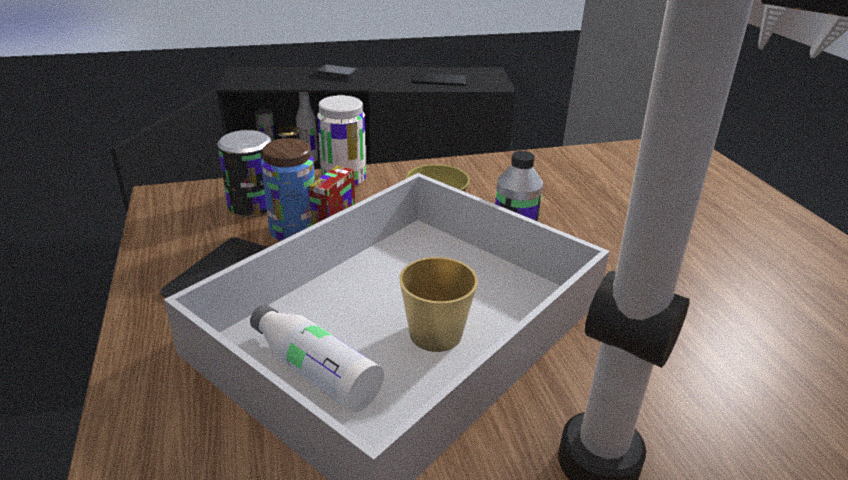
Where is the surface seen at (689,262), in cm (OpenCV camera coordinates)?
(36.4, 3.1, 87.7)

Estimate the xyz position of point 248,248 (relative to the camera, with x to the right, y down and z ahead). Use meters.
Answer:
(-0.236, 0.011, 0.862)

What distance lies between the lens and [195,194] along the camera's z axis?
1002mm

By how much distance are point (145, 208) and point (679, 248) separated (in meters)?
0.795

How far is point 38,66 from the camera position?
173.27 inches

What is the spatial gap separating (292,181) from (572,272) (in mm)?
377

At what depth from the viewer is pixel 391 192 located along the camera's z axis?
87.5cm

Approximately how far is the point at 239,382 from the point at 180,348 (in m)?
0.111

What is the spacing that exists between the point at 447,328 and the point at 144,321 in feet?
1.162

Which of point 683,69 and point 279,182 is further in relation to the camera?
point 279,182

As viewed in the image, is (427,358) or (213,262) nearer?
(427,358)

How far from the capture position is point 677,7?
13.47 inches

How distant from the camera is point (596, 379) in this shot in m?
0.527

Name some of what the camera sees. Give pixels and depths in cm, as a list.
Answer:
- jar (287,186): 83.7 cm

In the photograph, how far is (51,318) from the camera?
2171 millimetres

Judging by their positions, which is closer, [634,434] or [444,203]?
[634,434]

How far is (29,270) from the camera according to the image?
2400 mm

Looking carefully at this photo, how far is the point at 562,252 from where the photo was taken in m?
0.795
